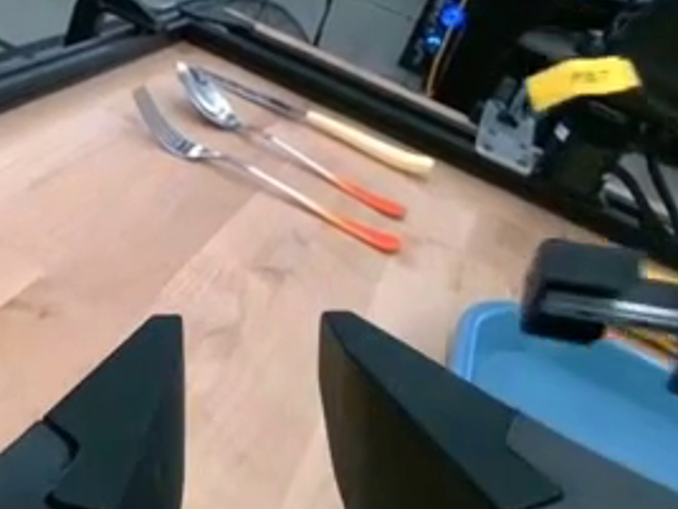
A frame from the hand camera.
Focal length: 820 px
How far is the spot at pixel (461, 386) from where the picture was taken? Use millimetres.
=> Approx. 87 mm
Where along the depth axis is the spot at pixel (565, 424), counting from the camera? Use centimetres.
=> Approx. 46.1 cm
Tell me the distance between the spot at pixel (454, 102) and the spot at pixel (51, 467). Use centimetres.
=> Approx. 117.7 cm
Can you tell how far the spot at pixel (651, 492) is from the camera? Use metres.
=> Approx. 0.068 m
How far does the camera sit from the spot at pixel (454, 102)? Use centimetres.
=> Approx. 120.4 cm
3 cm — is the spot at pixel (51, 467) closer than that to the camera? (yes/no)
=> No
